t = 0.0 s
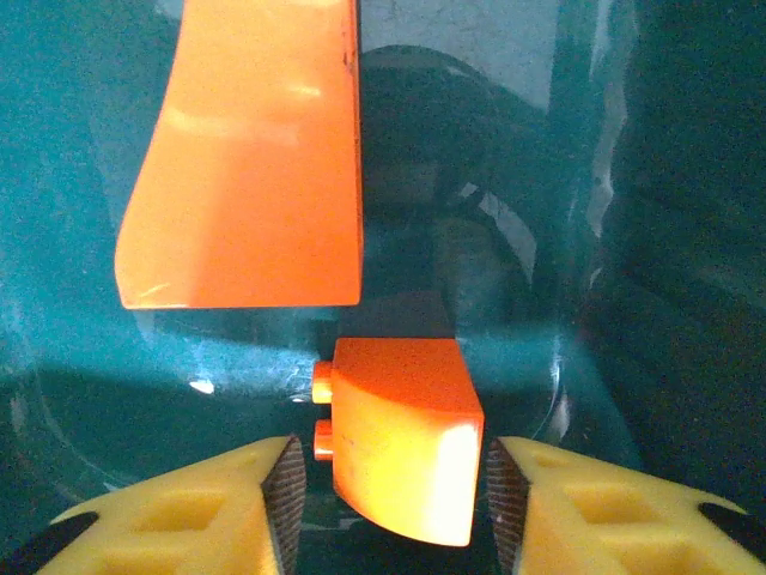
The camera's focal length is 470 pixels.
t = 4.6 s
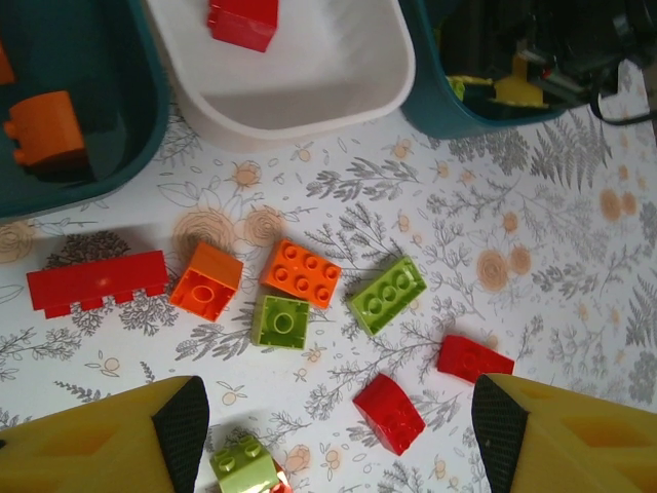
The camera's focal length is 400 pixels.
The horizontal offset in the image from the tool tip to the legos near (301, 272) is 2.3 centimeters to the left.
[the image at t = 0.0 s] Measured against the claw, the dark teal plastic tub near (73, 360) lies left.
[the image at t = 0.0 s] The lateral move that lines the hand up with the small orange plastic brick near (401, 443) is 0.1 centimeters to the right.
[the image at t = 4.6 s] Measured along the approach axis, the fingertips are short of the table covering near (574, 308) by 28.1 centimeters.
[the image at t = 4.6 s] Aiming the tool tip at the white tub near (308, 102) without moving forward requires 2.1 centimeters to the left and 3.8 centimeters up.
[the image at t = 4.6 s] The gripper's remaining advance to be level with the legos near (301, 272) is 16.5 centimeters.
